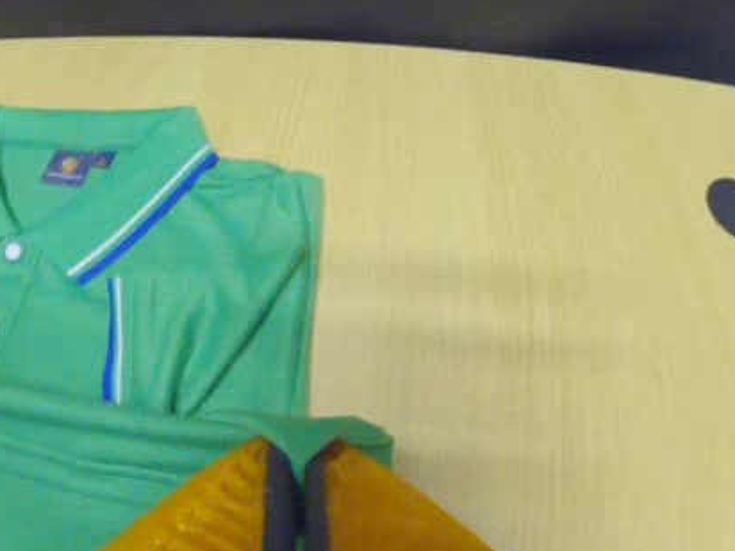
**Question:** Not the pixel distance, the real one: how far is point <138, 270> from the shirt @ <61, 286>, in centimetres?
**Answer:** roughly 3.9 cm

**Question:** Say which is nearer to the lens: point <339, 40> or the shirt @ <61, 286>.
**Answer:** The shirt @ <61, 286>, it seems.

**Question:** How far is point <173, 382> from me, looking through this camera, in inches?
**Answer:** About 8.5 in from the camera.

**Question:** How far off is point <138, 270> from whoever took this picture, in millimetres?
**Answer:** 257 mm.

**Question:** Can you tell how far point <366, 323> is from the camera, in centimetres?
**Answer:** 25.1 cm.

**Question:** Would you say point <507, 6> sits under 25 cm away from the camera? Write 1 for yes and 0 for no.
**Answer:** 0

